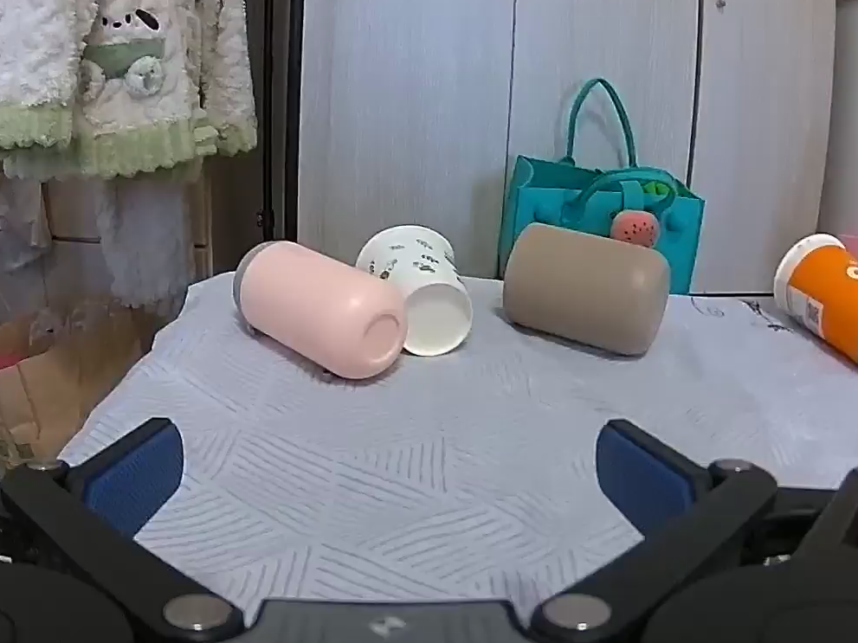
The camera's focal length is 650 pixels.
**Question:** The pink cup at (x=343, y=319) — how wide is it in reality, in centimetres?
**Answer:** Somewhere near 6 cm.

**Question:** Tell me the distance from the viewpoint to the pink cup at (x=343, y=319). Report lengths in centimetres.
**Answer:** 36 cm.

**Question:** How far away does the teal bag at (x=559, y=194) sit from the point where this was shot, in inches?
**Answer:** About 35 in from the camera.

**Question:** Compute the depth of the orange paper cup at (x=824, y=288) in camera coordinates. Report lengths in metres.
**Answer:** Estimated at 0.45 m.

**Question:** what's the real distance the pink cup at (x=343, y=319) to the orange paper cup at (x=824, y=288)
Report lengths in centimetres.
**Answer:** About 41 cm.

